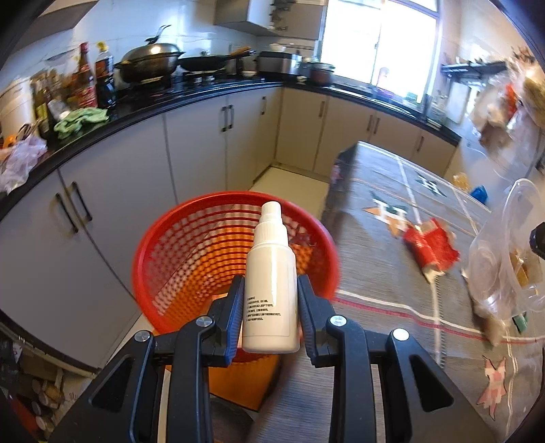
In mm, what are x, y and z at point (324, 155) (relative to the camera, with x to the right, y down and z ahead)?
(428, -570, 1583)

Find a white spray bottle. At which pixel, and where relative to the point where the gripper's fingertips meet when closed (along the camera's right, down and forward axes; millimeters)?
(270, 272), offset (0, -11, -25)

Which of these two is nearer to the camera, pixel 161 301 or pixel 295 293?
pixel 295 293

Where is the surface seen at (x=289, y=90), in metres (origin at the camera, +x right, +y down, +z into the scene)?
(0.137, -1.037, 1.348)

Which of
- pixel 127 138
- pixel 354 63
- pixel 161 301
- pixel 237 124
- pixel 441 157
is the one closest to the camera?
pixel 161 301

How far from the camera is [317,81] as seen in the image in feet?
4.855

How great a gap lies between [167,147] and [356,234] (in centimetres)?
68.3

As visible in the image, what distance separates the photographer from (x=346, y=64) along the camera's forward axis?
1.475 metres

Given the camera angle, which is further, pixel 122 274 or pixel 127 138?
pixel 122 274

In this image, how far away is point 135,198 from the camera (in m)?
0.581

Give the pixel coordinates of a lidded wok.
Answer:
(149, 61)

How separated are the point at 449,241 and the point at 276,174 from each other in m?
1.611

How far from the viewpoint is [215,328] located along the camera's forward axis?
7.6cm

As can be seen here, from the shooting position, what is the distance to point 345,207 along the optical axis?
0.947 ft

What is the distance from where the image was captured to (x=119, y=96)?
0.626 meters

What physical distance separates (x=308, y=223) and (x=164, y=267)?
180mm

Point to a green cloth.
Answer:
[79, 119]

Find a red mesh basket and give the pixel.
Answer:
(191,258)

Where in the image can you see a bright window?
(378,41)

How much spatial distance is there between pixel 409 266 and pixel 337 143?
4.847 feet

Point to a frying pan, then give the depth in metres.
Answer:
(207, 61), 0.831 metres

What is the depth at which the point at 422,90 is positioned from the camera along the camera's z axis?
1264 mm

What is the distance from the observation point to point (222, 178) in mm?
1107
